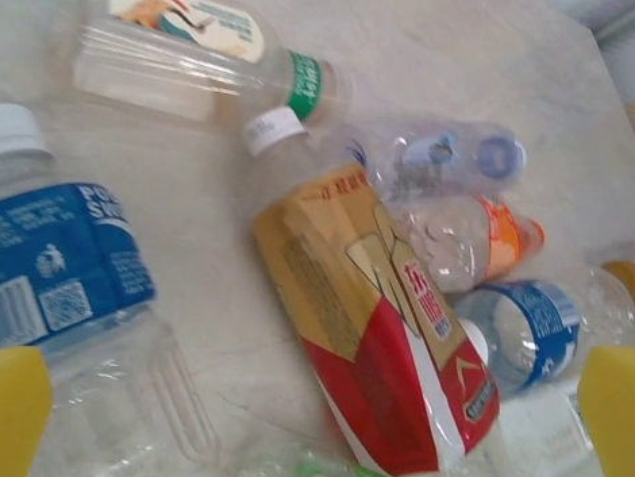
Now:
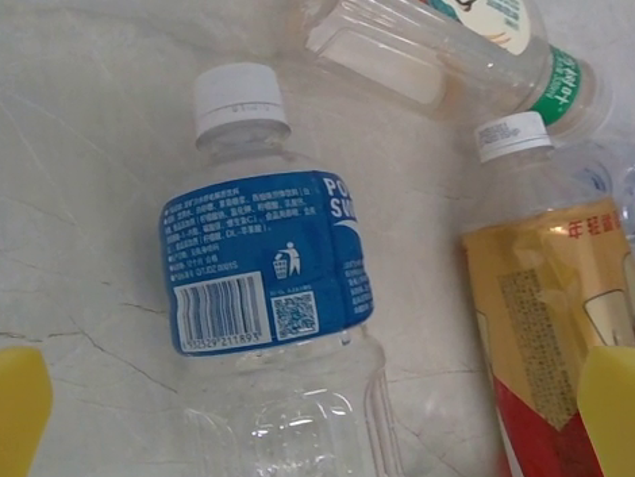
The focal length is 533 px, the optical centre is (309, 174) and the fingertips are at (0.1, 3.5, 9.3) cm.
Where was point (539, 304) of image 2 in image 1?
[314, 261]
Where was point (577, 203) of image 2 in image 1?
[325, 171]
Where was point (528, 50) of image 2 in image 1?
[265, 57]
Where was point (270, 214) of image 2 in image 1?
[28, 224]
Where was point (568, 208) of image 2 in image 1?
[318, 177]
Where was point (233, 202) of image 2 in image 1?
out of view
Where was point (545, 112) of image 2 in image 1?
[297, 107]
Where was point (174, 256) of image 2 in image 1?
out of view
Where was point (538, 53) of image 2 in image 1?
[276, 58]
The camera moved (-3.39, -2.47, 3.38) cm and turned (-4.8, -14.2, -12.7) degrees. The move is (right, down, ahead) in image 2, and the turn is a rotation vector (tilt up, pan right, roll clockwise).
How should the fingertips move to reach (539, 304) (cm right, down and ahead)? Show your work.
Same point in image 1: (314, 261)
Lens distortion: small
Corrected for the turn = (314, 261) rotated by (4.8, 14.2, 12.7) degrees = (432, 231)
Shift in x = 432 - 539 = -107 px
Pixels from centre = 432 - 309 = 123 px
Depth = (focal length * move right - pixels from centre * move ahead) / shift = (533 * (-3.39) - 123 * 3.38) / (-107) = (-1806.87 - 415.74) / (-107) = -2222.61 / (-107) = 20.8 cm
Right of the camera = (x - centre x) * depth / focal length = (539 - 309) * 20.8 / 533 = 9.0 cm
Down from the camera = (y - centre y) * depth / focal length = (304 - 174) * 20.8 / 533 = 5.1 cm
From the fingertips = (right, down, depth) - fingertips = (9.0, 5.1, 20.8) - (0.1, 3.5, 9.3) = (8.9, 1.6, 11.5) cm
Is that point where the fingertips would close? no
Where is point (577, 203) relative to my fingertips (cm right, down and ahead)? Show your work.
Same point in image 1: (325, 171)
Lens distortion: small
Corrected for the turn = (325, 171) rotated by (4.8, 14.2, 12.7) degrees = (466, 144)
Shift in x = 466 - 577 = -111 px
Pixels from centre = 466 - 309 = 157 px
Depth = (focal length * move right - pixels from centre * move ahead) / shift = (533 * (-3.39) - 157 * 3.38) / (-111) = (-1806.87 - 530.66) / (-111) = -2337.53 / (-111) = 21.1 cm
Right of the camera = (x - centre x) * depth / focal length = (577 - 309) * 21.1 / 533 = 10.6 cm
Down from the camera = (y - centre y) * depth / focal length = (203 - 174) * 21.1 / 533 = 1.1 cm
From the fingertips = (right, down, depth) - fingertips = (10.6, 1.1, 21.1) - (0.1, 3.5, 9.3) = (10.5, -2.4, 11.8) cm
Is that point where the fingertips would close? no
